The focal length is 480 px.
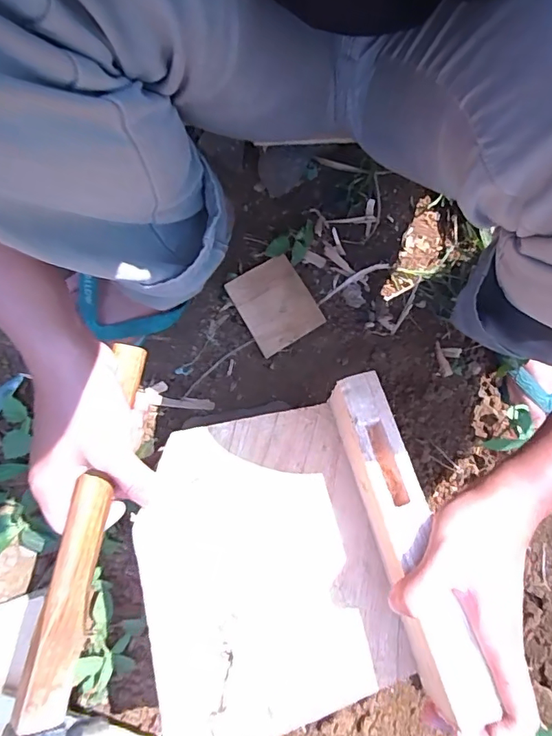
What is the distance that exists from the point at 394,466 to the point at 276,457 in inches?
3.81

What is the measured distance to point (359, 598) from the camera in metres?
0.37

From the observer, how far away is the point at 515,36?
0.532ft

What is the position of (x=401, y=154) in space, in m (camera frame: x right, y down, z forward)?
(0.099, -0.169, 0.357)

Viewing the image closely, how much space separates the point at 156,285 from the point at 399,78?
0.762ft

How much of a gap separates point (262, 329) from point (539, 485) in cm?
31.5

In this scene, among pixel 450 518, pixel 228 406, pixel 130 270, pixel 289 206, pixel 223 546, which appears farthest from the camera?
pixel 289 206

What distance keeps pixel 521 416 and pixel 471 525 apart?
6.78 inches

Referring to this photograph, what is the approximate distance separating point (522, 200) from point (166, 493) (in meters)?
0.32

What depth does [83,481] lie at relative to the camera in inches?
14.54

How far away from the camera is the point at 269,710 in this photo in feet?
1.14

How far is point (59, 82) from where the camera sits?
17.4 centimetres

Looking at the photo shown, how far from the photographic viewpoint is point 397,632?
364 mm

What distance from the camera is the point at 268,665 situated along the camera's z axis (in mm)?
355

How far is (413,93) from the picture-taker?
0.949 ft

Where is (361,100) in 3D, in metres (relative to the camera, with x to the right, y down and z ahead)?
(0.072, -0.226, 0.380)

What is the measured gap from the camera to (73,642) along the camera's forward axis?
36.4 cm

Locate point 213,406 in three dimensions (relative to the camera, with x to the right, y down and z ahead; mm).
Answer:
(-63, 37, 530)

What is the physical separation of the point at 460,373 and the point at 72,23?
1.565 ft

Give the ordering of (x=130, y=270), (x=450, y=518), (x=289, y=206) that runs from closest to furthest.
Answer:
1. (x=450, y=518)
2. (x=130, y=270)
3. (x=289, y=206)

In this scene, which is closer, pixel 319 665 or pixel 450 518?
pixel 450 518

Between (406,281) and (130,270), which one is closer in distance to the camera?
(130,270)

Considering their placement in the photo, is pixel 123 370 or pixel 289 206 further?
pixel 289 206
